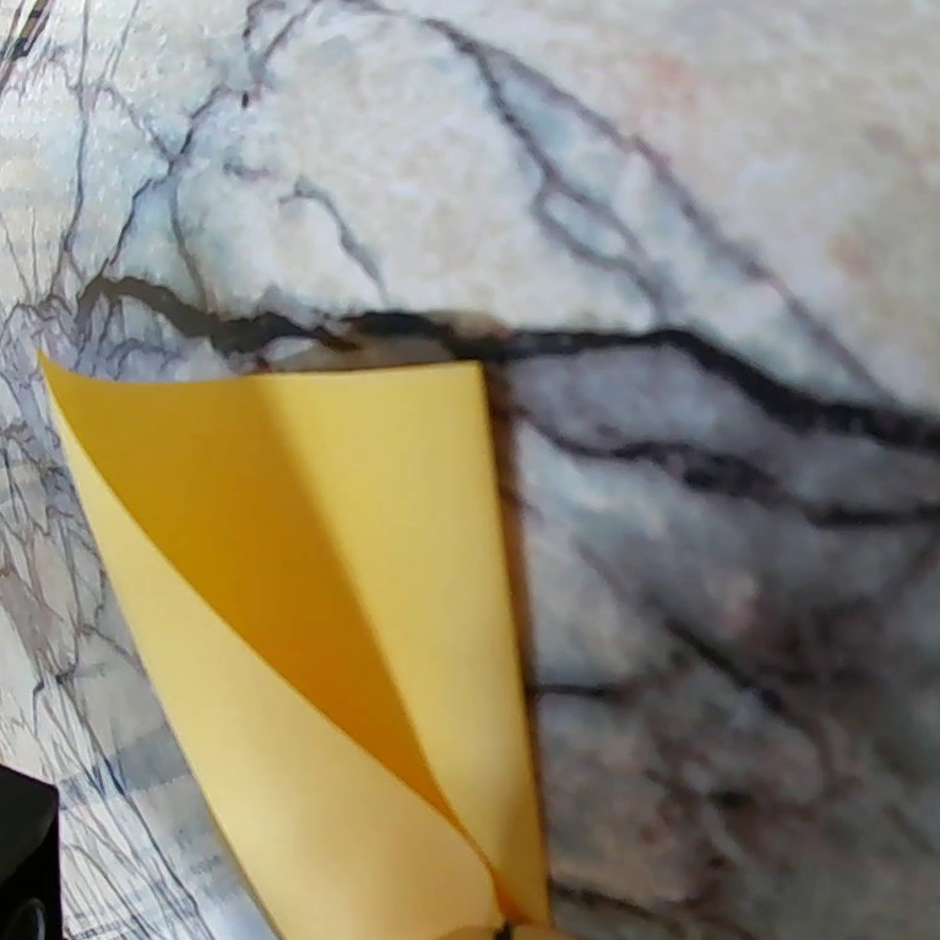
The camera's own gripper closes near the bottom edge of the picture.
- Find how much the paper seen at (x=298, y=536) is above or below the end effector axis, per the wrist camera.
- Up by 1.4 in.
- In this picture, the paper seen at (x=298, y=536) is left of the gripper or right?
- Left.
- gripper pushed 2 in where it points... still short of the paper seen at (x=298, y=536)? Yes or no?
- No.
